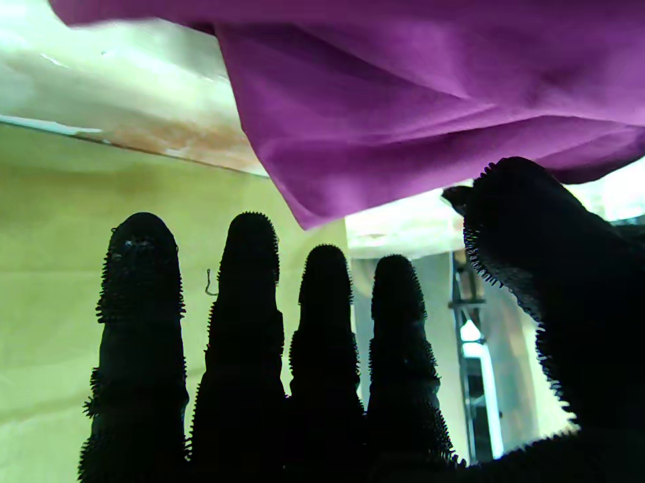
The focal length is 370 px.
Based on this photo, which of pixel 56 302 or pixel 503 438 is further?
pixel 503 438

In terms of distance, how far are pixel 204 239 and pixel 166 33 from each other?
0.344ft

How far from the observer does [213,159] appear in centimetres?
18.8

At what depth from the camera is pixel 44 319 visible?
0.13m

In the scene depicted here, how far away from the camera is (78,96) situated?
0.404 ft

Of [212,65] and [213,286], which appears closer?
[212,65]

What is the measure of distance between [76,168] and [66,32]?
2.62 inches

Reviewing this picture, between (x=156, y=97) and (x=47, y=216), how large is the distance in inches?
2.49

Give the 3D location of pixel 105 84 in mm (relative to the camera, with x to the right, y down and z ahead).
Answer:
(-71, -51, 119)

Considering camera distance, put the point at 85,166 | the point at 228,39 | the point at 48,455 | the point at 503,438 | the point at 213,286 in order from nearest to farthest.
1. the point at 228,39
2. the point at 48,455
3. the point at 85,166
4. the point at 213,286
5. the point at 503,438

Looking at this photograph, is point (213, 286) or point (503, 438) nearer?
point (213, 286)

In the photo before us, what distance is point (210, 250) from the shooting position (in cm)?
19.0

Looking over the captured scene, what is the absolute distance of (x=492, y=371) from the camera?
1.36m

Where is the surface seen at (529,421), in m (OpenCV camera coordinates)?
(0.828, 0.721, 1.456)

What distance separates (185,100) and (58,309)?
92mm

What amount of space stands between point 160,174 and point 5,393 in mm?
104

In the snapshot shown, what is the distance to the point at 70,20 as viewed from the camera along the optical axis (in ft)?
0.30

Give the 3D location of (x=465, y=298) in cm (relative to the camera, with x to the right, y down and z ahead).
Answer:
(39.0, 15.7, 100.1)

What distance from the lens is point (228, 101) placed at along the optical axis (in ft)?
0.45

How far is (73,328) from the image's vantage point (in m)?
0.14

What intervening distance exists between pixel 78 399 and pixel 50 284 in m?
0.04

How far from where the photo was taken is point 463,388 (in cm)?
97.4

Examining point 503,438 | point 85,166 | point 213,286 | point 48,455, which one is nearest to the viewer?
point 48,455
